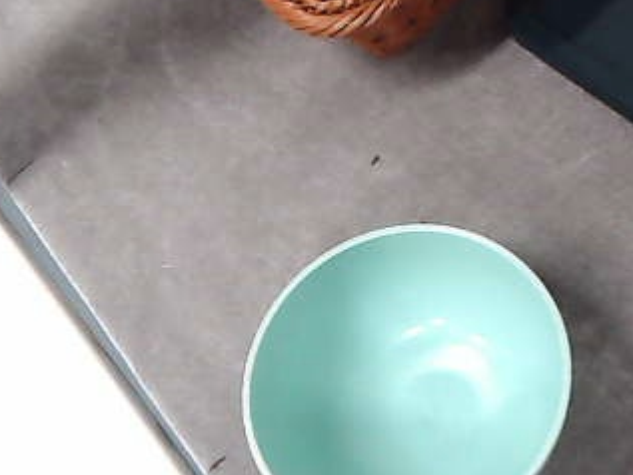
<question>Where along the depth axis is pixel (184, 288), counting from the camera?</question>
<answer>Looks like 43.8 cm.</answer>
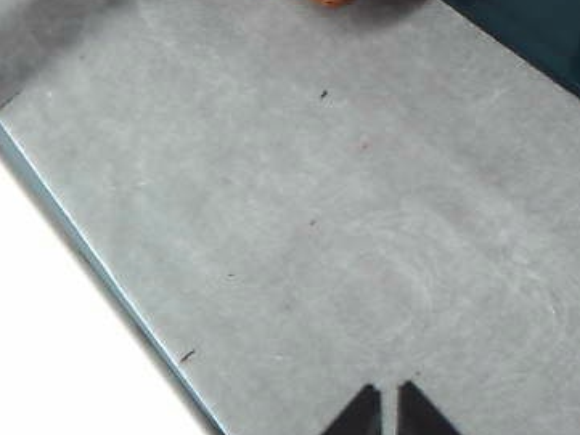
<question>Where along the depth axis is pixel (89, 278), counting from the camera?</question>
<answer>Looks like 41.2 cm.</answer>
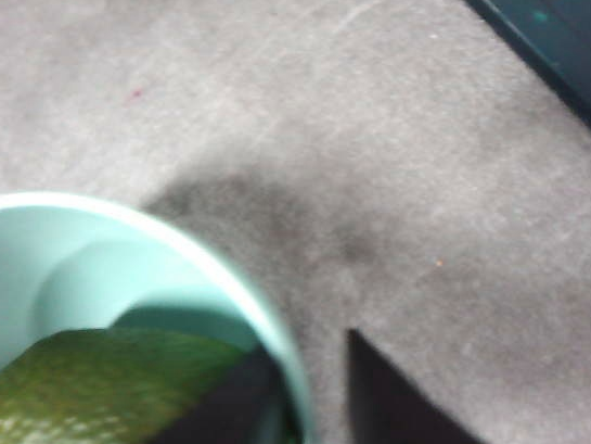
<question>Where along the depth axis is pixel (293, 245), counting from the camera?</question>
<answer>Looks like 15.3 cm.</answer>
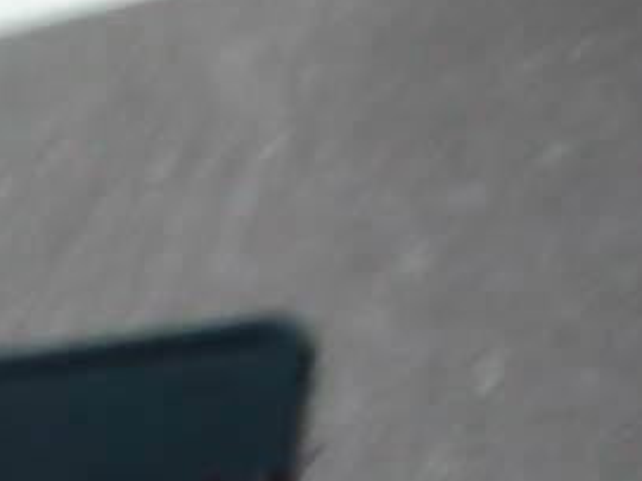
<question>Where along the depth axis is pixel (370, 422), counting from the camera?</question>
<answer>Looks like 41.7 cm.</answer>
